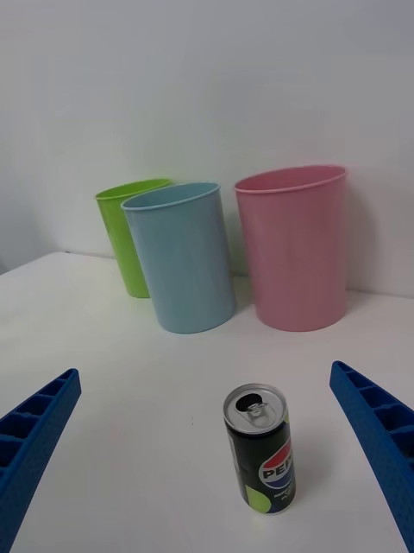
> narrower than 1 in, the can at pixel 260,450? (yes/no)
No
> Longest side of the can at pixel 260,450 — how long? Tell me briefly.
Best guess, 4.4 in.
